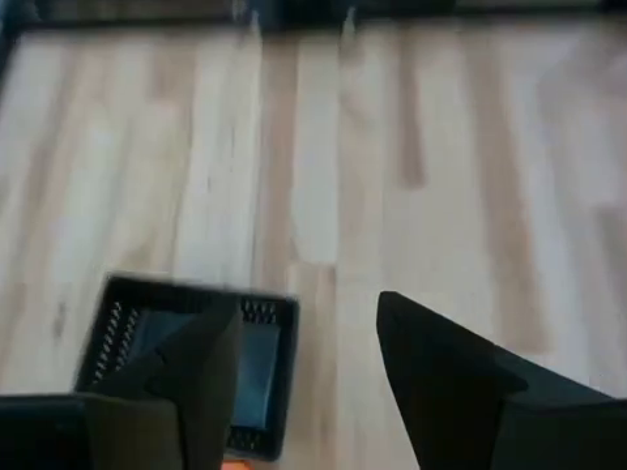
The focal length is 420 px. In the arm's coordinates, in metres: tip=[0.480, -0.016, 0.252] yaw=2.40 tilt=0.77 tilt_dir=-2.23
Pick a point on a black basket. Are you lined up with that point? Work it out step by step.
Black basket: at (260, 366)
Where the gripper would land if lowered vertically: (308, 392)
Offset right in the picture ~ -0.039 m
Offset up in the picture ~ 0.021 m
Picture right, in the arm's axes = (cos(yaw), sin(yaw)) = (cos(2.40), sin(2.40)) = (-0.737, 0.675)
Picture up, in the arm's axes = (-sin(yaw), cos(yaw)) = (-0.675, -0.737)
Move = offset right * picture right + offset up * picture up = -0.039 * (-0.737, 0.675) + 0.021 * (-0.675, -0.737) = (0.015, -0.042) m
New position = tip + move = (0.480, -0.016) + (0.015, -0.042) = (0.495, -0.058) m
Length of the move = sqrt(0.015**2 + (-0.042)**2) = 0.045 m
Lined up (within 0.02 m)? 0.045 >= 0.02, so no
